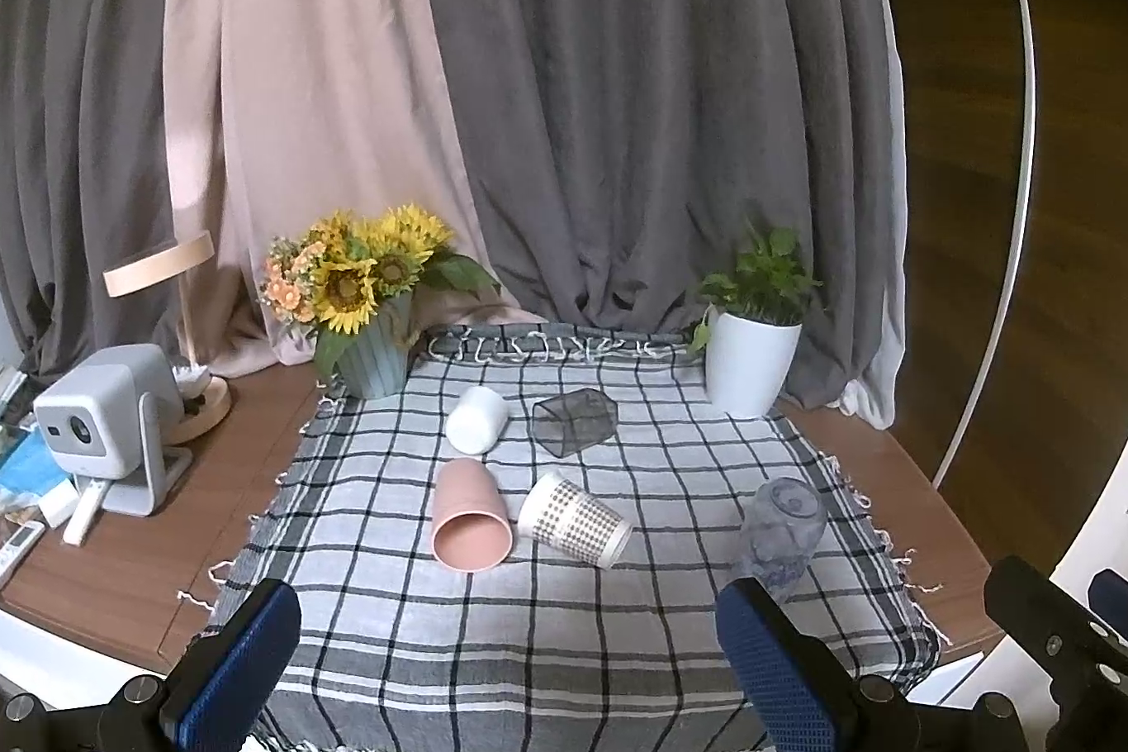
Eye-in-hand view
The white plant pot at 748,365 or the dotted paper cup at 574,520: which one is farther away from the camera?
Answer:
The white plant pot.
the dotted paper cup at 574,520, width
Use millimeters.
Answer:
61 mm or so.
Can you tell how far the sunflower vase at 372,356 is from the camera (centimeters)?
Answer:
69.9 cm or so.
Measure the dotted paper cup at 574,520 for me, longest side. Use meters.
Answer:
Somewhere around 0.103 m.
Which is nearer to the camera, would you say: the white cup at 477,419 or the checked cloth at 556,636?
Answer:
It looks like the checked cloth is nearer.
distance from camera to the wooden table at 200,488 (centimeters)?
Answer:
The depth is 57.7 cm.
